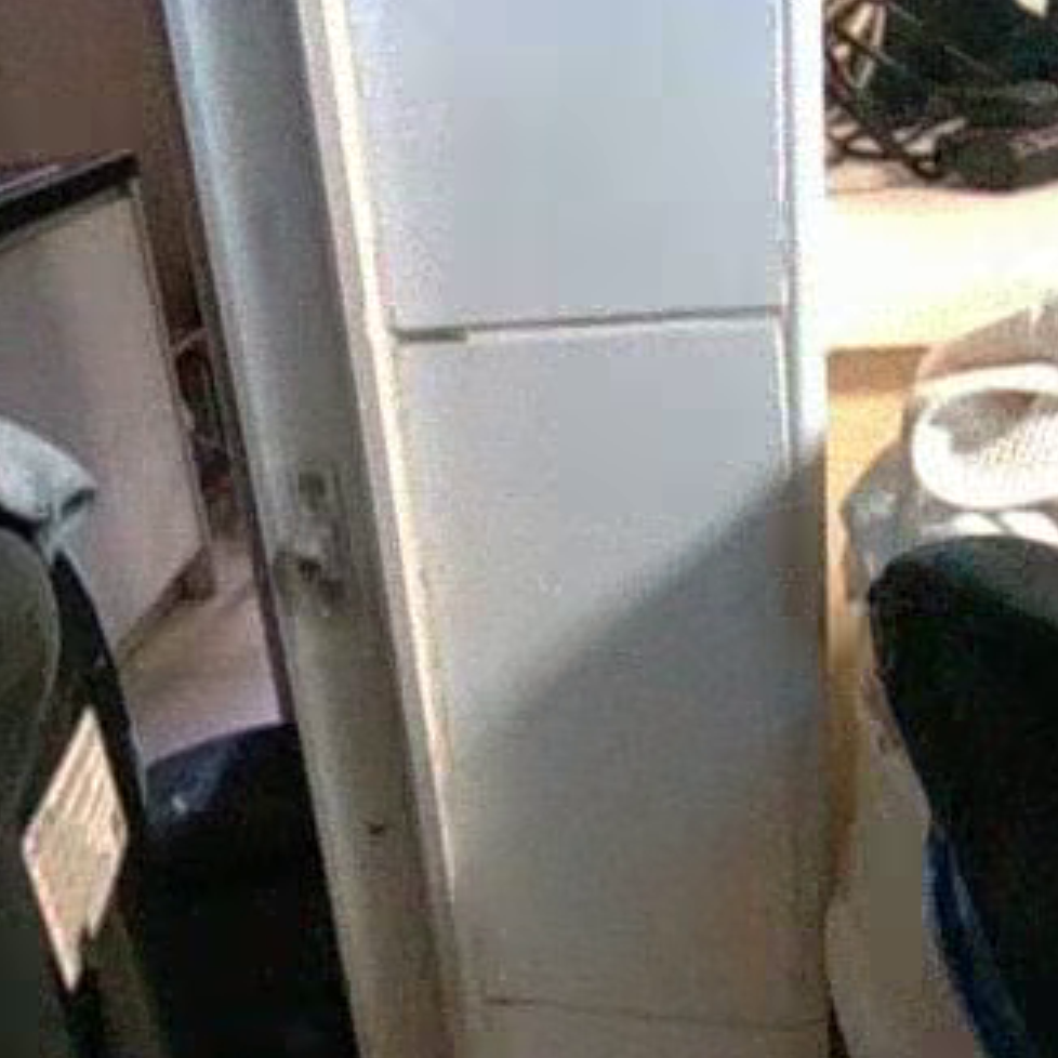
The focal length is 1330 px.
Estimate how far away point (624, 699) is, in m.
0.44
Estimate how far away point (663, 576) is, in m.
0.42
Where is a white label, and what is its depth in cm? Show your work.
Pixel: (73, 848)
Opposite edges: (74, 738), (74, 988)
Size in pixels = 988 − 738 = 250 px
True size ≈ 6.2 cm
Depth = focal length × true size / size in pixels = 1330 × 6.2 / 250 = 33.0 cm
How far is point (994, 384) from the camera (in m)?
0.31
